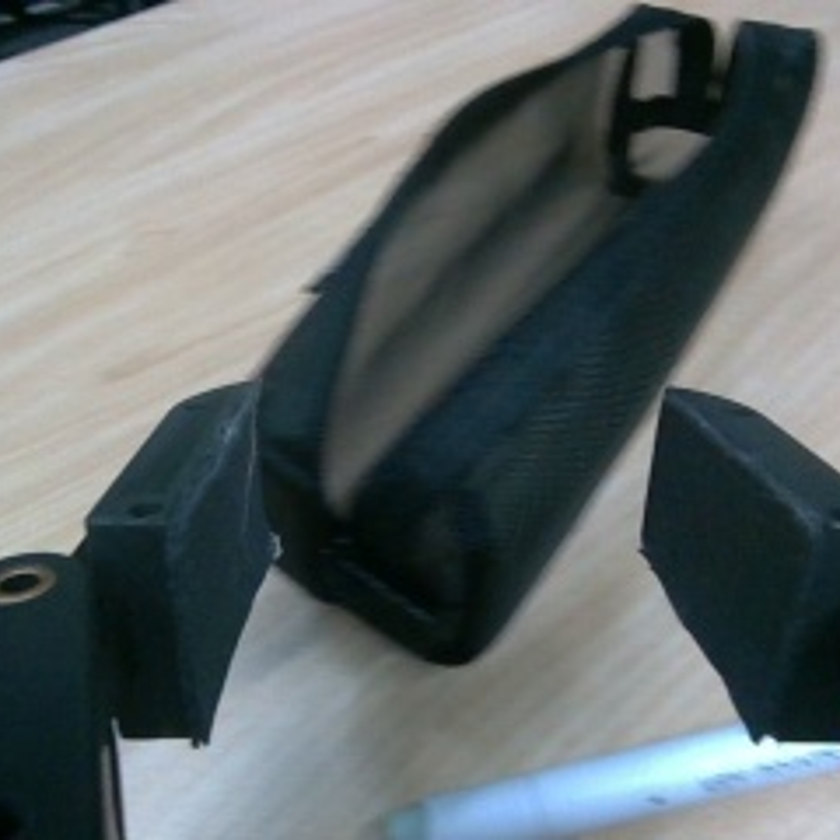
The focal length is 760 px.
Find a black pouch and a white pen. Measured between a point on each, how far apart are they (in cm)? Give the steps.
Black pouch: at (467, 369), depth ≈ 14.0 cm
White pen: at (582, 796), depth ≈ 14.7 cm
Difference across the image ≈ 8.6 cm
Depth difference = 14.7 - 14.0 = 0.7 cm
Total distance = sqrt(difference across the image^2 + depth difference^2) = sqrt(8.6^2 + 0.7^2) = 8.6 cm
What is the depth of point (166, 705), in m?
0.08
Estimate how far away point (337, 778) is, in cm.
16.3
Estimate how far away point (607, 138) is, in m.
0.27
